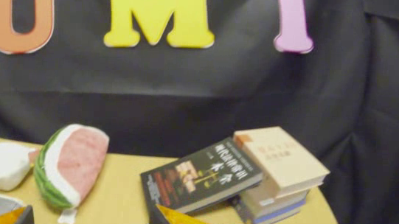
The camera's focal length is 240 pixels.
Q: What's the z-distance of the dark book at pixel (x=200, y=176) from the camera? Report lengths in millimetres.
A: about 536 mm
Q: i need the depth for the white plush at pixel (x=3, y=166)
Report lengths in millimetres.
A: about 403 mm
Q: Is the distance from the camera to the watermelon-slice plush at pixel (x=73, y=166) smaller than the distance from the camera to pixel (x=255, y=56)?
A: yes
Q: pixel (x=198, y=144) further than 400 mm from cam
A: yes
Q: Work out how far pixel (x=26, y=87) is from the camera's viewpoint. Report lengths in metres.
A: about 0.684 m
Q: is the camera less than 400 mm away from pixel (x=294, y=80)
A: no
